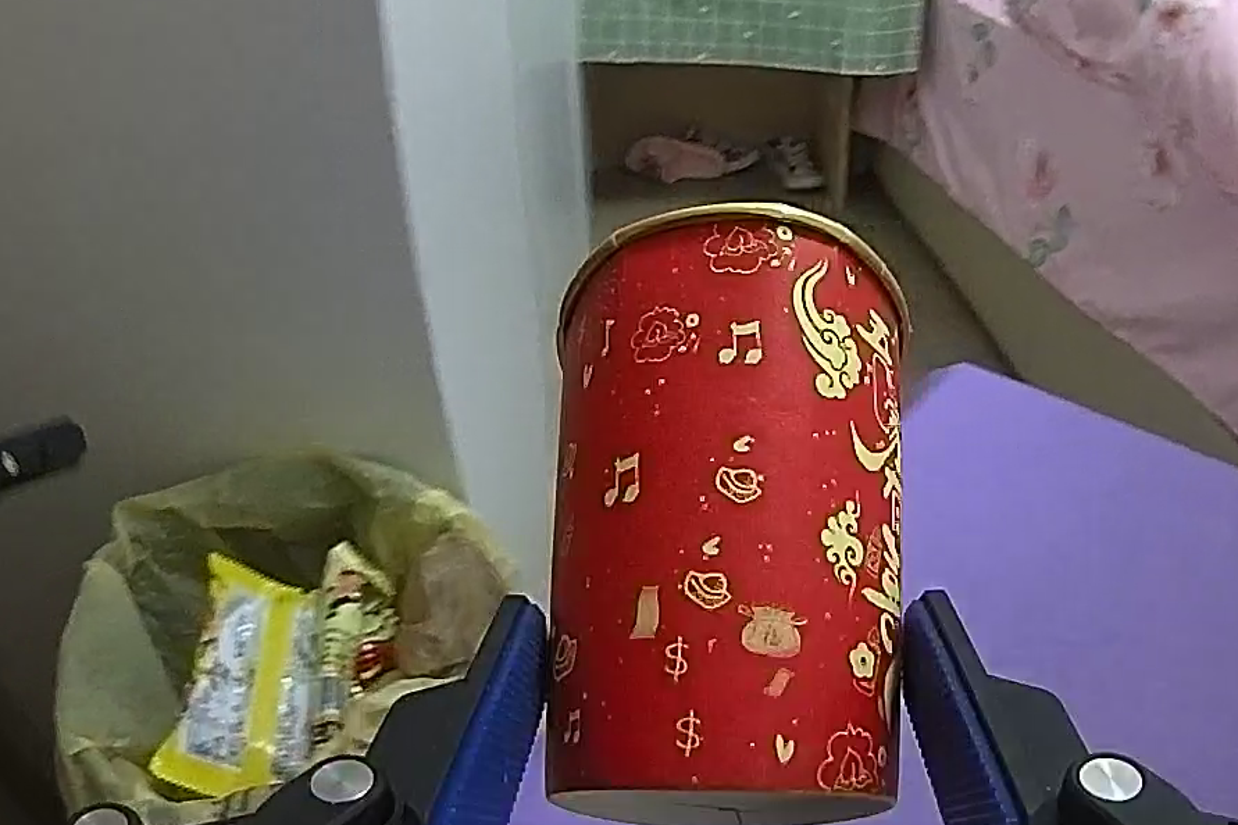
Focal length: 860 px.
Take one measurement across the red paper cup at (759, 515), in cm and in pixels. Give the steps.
True size ≈ 4.7 cm
Opposite edges: (556, 511), (899, 519)
Size in the image = √((899 - 556)² + (519 - 511)²) = 343 px
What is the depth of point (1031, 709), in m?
0.09
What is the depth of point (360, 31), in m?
0.30
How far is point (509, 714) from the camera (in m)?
0.09
